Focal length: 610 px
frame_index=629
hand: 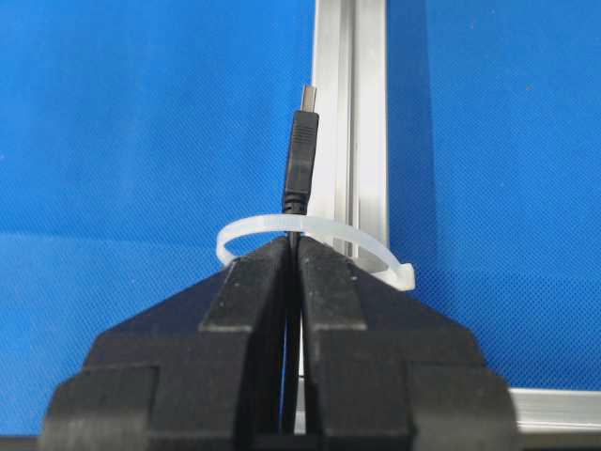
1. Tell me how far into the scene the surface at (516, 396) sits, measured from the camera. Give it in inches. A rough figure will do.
7
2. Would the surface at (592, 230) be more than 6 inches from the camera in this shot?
yes
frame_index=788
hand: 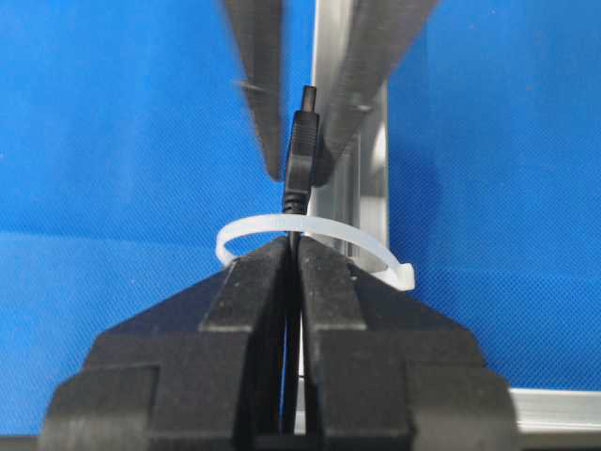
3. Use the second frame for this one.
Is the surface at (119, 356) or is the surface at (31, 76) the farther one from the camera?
surface at (31, 76)
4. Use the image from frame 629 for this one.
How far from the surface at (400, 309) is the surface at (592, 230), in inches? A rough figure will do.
7
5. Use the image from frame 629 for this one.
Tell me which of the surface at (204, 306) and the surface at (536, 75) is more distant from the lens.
surface at (536, 75)
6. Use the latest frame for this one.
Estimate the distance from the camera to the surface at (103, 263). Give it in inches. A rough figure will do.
10
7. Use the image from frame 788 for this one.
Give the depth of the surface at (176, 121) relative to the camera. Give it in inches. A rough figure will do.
11
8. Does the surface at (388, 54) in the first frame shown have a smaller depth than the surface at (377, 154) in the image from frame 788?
no
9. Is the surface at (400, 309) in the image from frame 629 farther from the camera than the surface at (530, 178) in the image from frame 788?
no
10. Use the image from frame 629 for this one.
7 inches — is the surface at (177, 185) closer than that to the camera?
no
